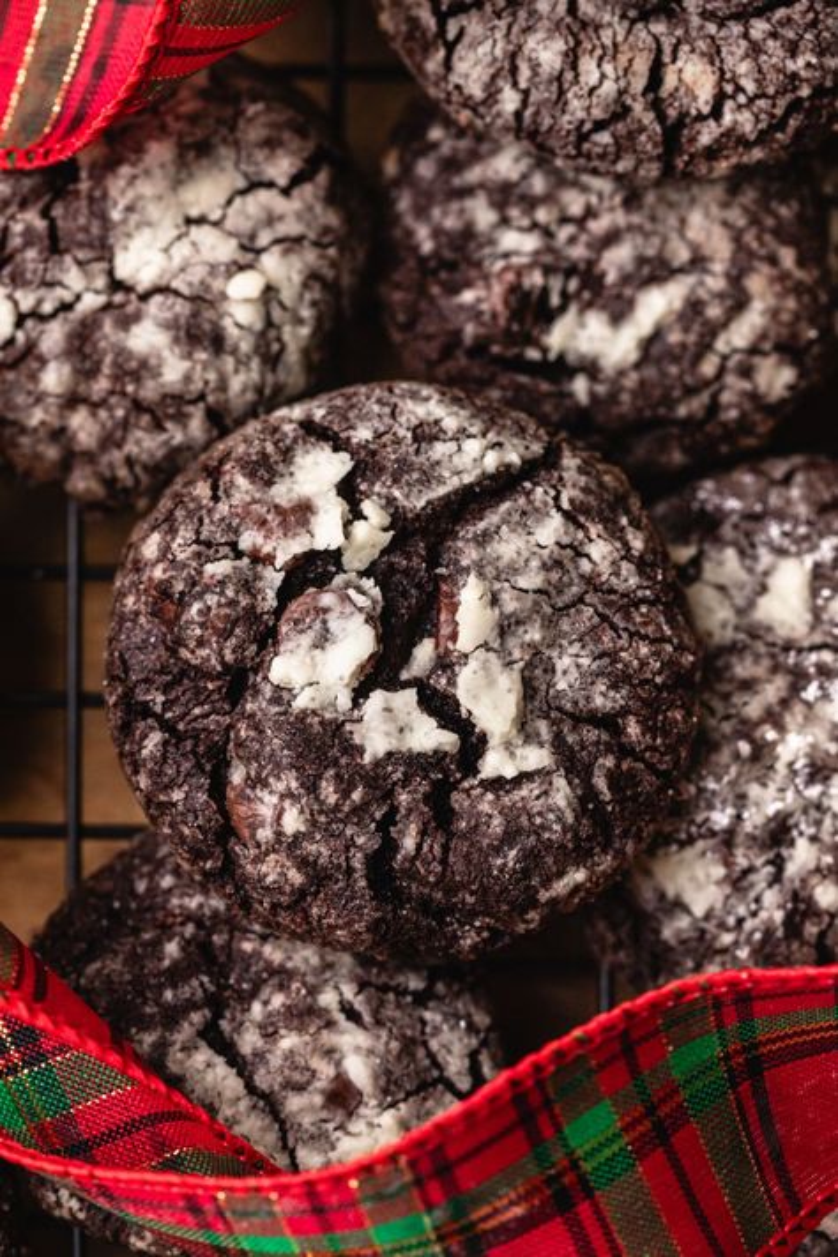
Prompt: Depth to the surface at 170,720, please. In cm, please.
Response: 24.7 cm

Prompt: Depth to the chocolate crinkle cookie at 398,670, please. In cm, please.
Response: 24.5 cm

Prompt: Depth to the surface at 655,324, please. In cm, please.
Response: 27.3 cm

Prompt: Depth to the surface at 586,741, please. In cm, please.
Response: 24.6 cm

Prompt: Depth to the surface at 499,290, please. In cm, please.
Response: 27.3 cm

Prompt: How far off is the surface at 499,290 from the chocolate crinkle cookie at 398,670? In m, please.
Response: 0.057 m

